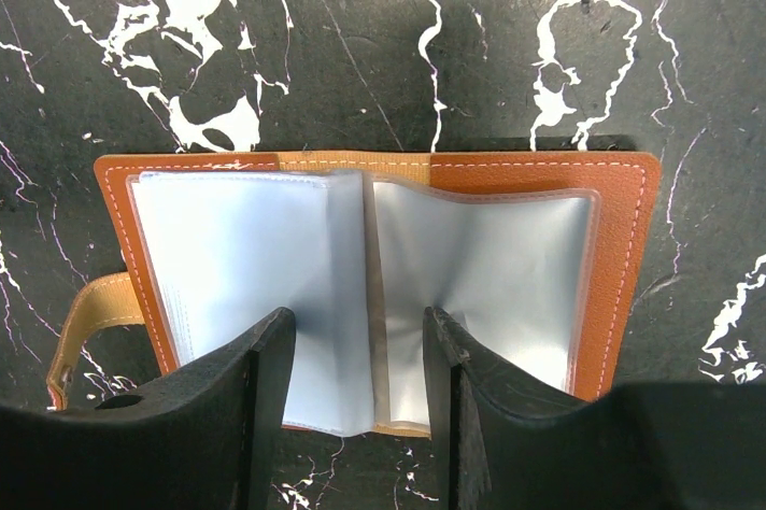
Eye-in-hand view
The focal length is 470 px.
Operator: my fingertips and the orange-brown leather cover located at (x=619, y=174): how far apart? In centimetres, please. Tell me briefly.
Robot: That's about 8.6 centimeters.
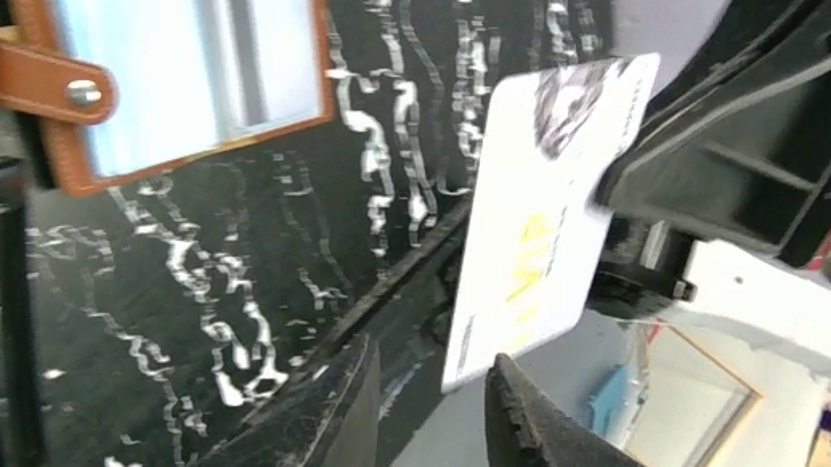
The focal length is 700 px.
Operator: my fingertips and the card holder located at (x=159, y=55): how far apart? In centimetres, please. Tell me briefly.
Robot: That's about 20.0 centimeters.
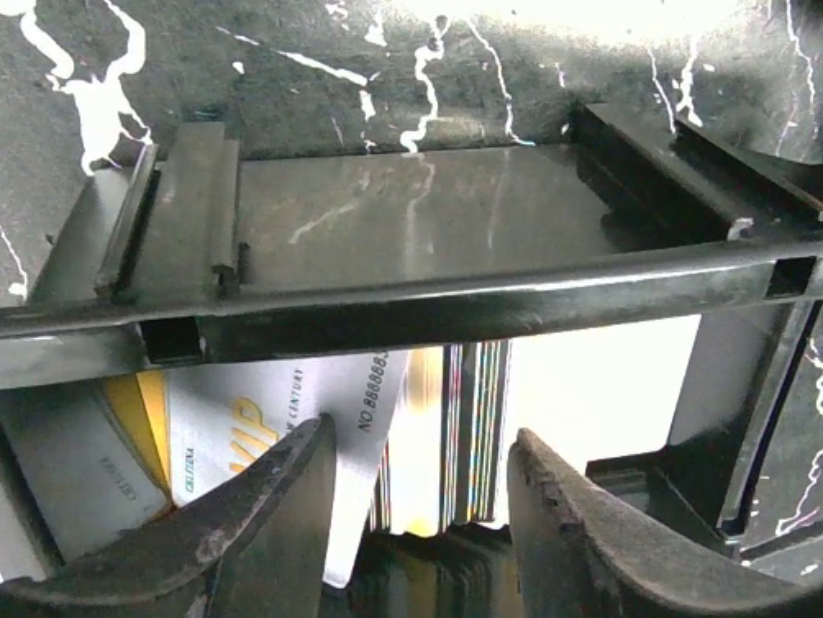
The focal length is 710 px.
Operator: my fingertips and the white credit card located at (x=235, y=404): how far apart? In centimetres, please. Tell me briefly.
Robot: That's about 3.8 centimeters.
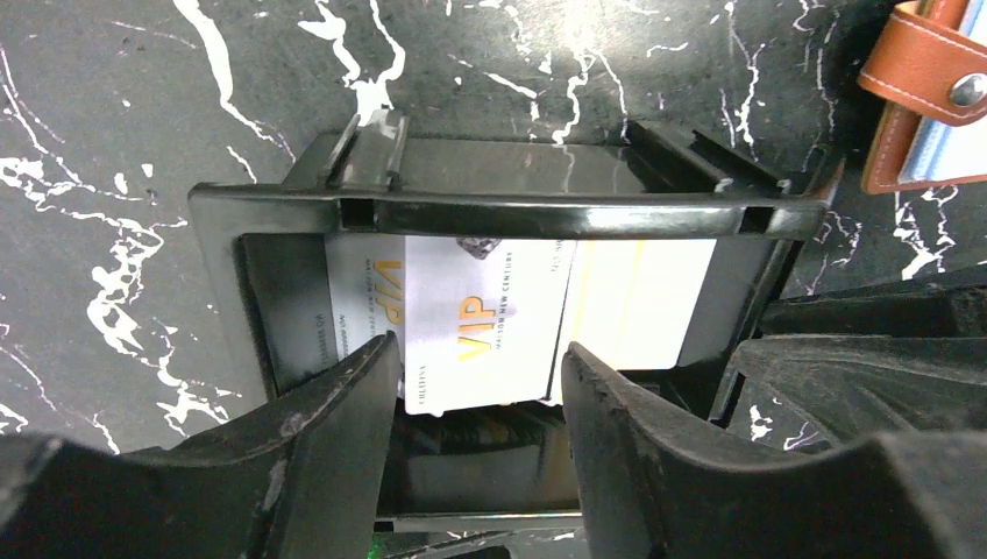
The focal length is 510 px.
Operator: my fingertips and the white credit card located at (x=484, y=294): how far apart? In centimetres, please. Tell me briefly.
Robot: That's about 2.4 centimeters.
